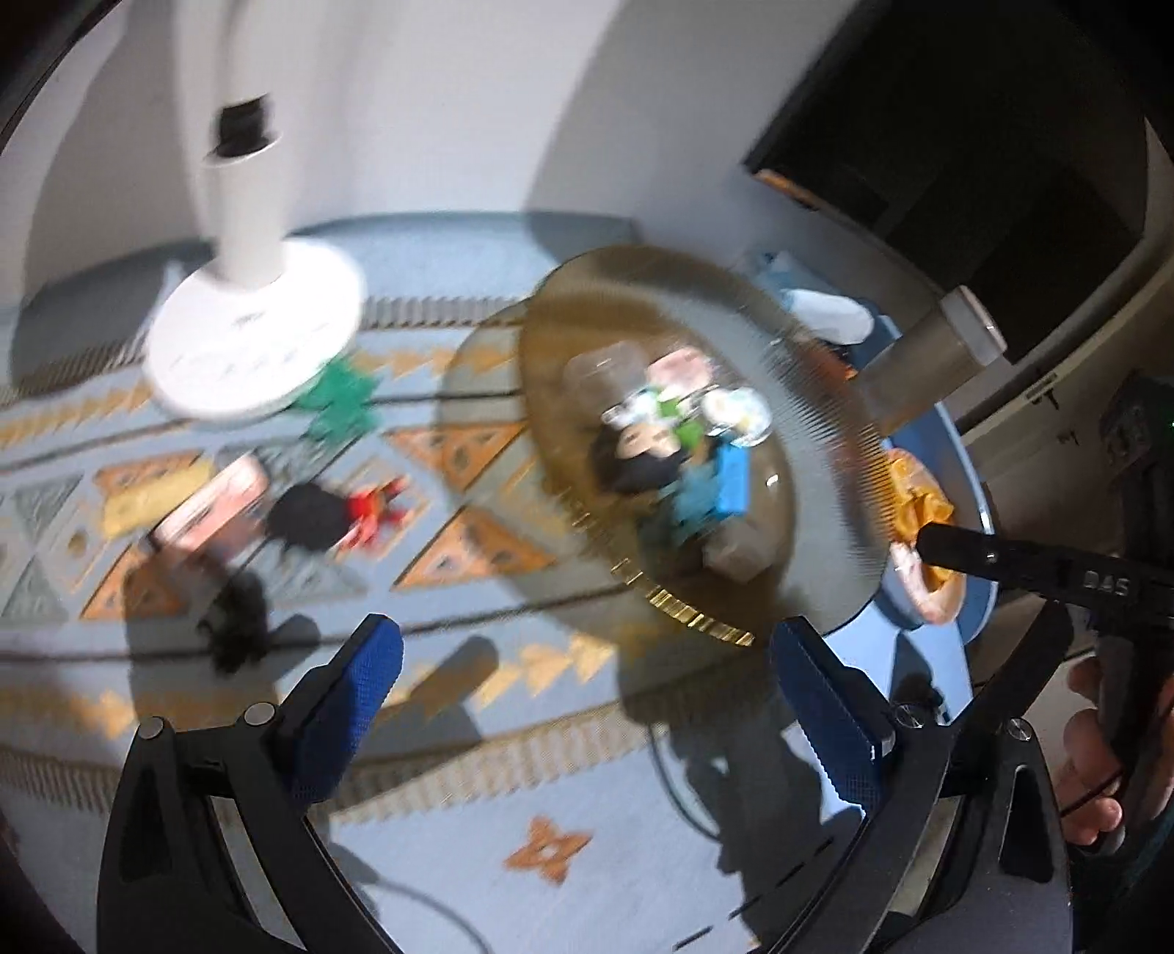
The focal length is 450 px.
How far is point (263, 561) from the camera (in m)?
0.182
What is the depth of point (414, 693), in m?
0.185
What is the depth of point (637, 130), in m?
0.266
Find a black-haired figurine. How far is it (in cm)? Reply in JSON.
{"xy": [637, 459], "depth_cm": 24.7}
